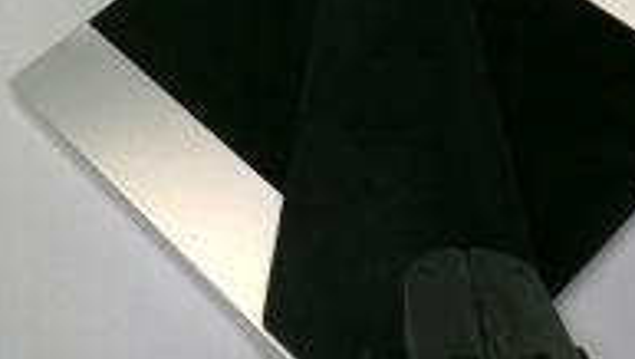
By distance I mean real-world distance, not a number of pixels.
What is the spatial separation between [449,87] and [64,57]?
11.6cm

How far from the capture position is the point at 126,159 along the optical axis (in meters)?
0.21

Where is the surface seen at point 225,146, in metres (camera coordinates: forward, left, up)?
(0.205, 0.025, 0.009)

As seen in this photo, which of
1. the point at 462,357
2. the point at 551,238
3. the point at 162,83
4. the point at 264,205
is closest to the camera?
the point at 462,357

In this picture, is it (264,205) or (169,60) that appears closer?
(264,205)

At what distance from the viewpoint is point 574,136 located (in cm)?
18.6

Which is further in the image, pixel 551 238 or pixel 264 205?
pixel 264 205

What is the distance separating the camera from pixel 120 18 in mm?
231

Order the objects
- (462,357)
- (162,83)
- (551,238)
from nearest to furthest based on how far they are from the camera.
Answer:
(462,357)
(551,238)
(162,83)

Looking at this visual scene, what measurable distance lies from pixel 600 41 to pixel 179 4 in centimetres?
12.5

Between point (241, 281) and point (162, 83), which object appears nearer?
point (241, 281)

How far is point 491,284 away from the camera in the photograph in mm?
98

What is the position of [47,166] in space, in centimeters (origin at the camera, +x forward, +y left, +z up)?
(21.1, 7.4, 0.3)

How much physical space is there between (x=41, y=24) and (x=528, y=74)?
0.15m

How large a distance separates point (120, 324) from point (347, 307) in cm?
6.1

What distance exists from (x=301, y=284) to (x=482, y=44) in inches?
3.47

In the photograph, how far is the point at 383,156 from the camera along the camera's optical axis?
0.18 meters

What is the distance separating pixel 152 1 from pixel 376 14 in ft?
0.23

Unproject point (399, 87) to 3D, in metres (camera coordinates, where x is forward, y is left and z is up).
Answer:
(0.191, -0.022, 0.024)

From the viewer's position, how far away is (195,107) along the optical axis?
21.1 cm

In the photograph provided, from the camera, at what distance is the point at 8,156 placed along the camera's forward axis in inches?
8.46

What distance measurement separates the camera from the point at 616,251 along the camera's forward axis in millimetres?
172

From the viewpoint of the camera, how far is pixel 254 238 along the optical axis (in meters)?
0.19
